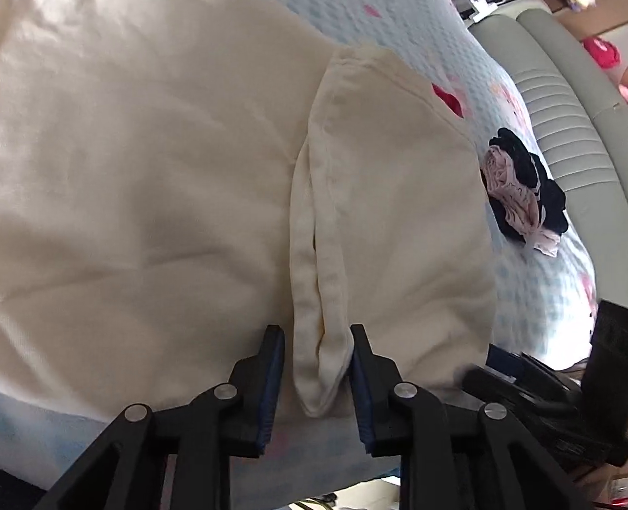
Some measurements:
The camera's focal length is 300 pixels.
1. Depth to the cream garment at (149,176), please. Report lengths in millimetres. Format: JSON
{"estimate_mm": 91}
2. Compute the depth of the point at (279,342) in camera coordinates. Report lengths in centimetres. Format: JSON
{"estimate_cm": 10.4}
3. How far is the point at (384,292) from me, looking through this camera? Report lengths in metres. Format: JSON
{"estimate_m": 0.141}
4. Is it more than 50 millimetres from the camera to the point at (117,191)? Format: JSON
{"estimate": true}
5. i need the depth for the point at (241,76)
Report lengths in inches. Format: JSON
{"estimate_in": 4.9}
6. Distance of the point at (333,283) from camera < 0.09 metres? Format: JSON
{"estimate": false}
